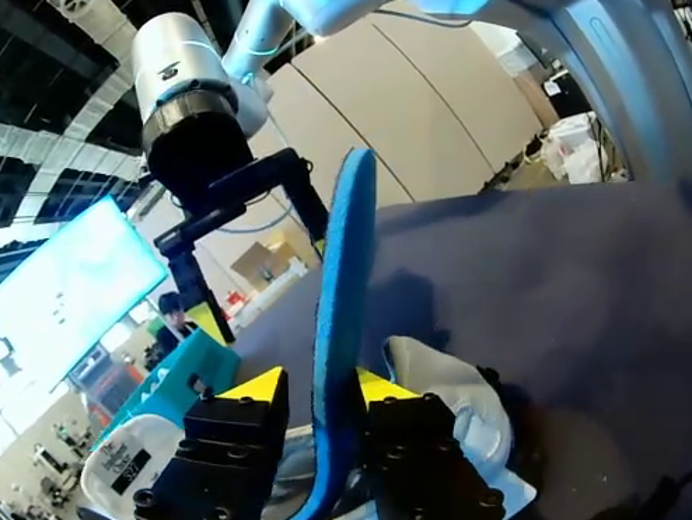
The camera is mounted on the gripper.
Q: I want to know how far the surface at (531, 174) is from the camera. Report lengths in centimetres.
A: 204.6 centimetres
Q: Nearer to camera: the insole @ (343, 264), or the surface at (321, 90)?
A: the insole @ (343, 264)
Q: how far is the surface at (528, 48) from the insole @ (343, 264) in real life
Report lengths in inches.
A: 105.8 inches
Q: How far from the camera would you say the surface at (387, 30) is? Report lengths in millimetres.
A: 1938 millimetres
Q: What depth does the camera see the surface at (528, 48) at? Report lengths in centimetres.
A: 157.0 centimetres
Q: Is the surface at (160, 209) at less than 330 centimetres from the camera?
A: yep
